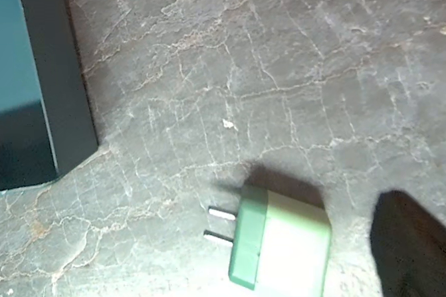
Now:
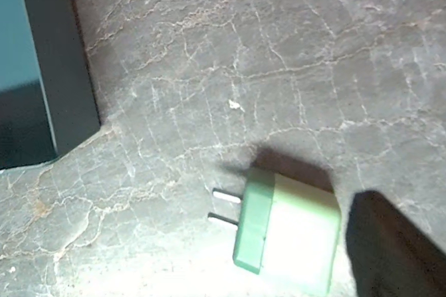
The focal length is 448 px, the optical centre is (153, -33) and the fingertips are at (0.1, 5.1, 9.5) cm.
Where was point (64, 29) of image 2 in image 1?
[63, 51]
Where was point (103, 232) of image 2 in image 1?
[100, 251]
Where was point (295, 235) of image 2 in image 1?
[288, 251]
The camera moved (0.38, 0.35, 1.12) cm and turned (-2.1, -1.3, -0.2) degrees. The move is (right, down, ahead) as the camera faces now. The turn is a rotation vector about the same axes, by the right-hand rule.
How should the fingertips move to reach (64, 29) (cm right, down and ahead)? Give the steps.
In image 1: (63, 51)
Lens distortion: small
Corrected for the turn = (63, 51) rotated by (2.1, 1.3, 0.2) degrees = (74, 33)
Parallax in x = 74 - 64 = 10 px
Pixels from centre = 74 - 153 = -79 px
Depth = (focal length · move right - pixels from centre · move ahead) / parallax = (448 · 0.38 - (-79) · 1.12) / 10 = (170.24 - (-88.48)) / 10 = 258.72 / 10 = 25.9 cm
Right of the camera ≈ -5.2 cm
Down from the camera ≈ 3.3 cm
Offset = (right, down, depth) - fingertips = (-5.2, 3.3, 25.9) - (0.1, 5.1, 9.5) = (-5.3, -1.8, 16.4) cm
If I closed now, would that point be between the fingertips? no
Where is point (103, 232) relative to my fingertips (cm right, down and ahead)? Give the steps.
In image 1: (100, 251)
Lens distortion: small
Corrected for the turn = (100, 251) rotated by (2.1, 1.3, 0.2) degrees = (110, 228)
Parallax in x = 110 - 103 = 7 px, too small to triangulate
Depth by eye ≈ 26.6 cm
Right of the camera ≈ -3.0 cm
Down from the camera ≈ 14.7 cm
Offset = (right, down, depth) - fingertips = (-3.0, 14.7, 26.6) - (0.1, 5.1, 9.5) = (-3.1, 9.6, 17.1) cm
If I closed now, would that point be between the fingertips? no
